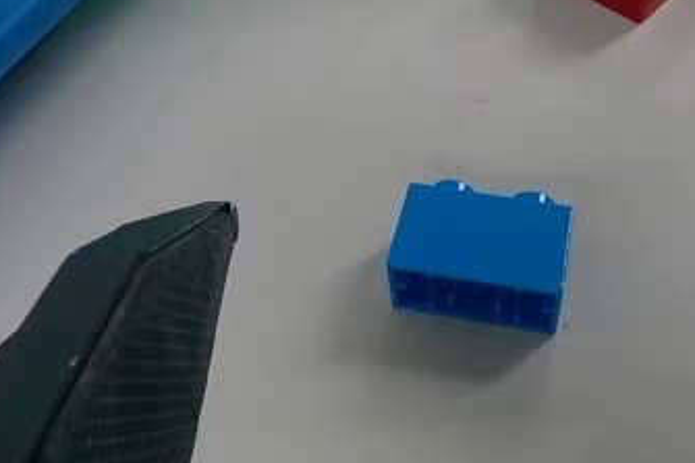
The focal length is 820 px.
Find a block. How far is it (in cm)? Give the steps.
Position in the image: (478, 256)
Endpoints: (395, 238), (566, 268)
Apparent span = √((566 - 395)² + (268 - 238)²) = 174 px
Real span ≈ 3.1 cm
Depth = focal length · real span / apparent span = 820 · 3.1 / 174 = 14.6 cm
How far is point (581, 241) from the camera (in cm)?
16.7
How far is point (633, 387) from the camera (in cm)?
14.7
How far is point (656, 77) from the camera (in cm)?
19.7
